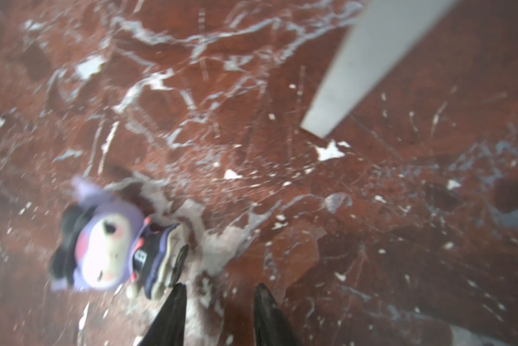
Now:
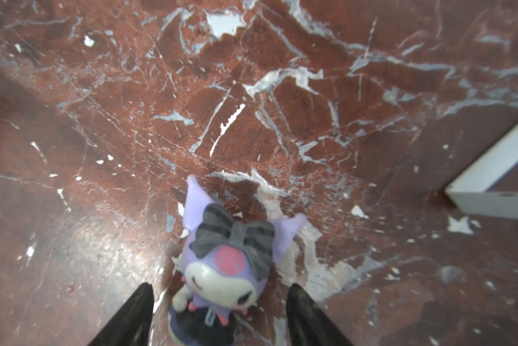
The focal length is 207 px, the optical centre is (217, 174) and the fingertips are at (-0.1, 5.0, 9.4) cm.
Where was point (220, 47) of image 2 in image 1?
[90, 85]
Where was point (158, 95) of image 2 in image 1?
[53, 141]
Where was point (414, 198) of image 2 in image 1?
[278, 143]
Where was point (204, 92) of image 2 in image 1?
[85, 125]
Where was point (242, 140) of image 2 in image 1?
[121, 151]
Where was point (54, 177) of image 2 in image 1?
out of view
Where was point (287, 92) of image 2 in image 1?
[147, 98]
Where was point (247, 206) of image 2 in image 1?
[136, 206]
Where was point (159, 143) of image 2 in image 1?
[60, 179]
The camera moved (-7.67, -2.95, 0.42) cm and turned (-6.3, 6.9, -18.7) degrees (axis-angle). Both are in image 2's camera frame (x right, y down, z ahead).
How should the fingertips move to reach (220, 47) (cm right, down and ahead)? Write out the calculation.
Match in image 1: (90, 85)
Lens distortion: small
Corrected for the turn = (90, 85) rotated by (6.3, -6.9, 18.7) degrees = (89, 1)
Parallax in x = 89 - 220 = -131 px
Pixels from centre = 89 - 217 = -128 px
Depth = (focal length * move right - pixels from centre * move ahead) / parallax = (207 * (-7.67) - (-128) * 0.42) / (-131) = (-1587.69 - (-53.76)) / (-131) = -1533.93 / (-131) = 11.7 cm
Right of the camera ≈ 0.2 cm
Down from the camera ≈ -6.7 cm
Offset = (right, down, depth) - fingertips = (0.2, -6.7, 11.7) - (-0.1, 5.0, 9.4) = (0.3, -11.7, 2.3) cm
Between the fingers? no
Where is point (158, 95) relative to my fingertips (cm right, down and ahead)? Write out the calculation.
Match in image 1: (53, 141)
Lens distortion: small
Corrected for the turn = (53, 141) rotated by (6.3, -6.9, 18.7) degrees = (27, 48)
Parallax in x = 27 - 158 = -131 px
Pixels from centre = 27 - 217 = -190 px
Depth = (focal length * move right - pixels from centre * move ahead) / parallax = (207 * (-7.67) - (-190) * 0.42) / (-131) = (-1587.69 - (-79.8)) / (-131) = -1507.89 / (-131) = 11.5 cm
Right of the camera ≈ -3.2 cm
Down from the camera ≈ -4.1 cm
Offset = (right, down, depth) - fingertips = (-3.2, -4.1, 11.5) - (-0.1, 5.0, 9.4) = (-3.1, -9.1, 2.1) cm
Between the fingers? no
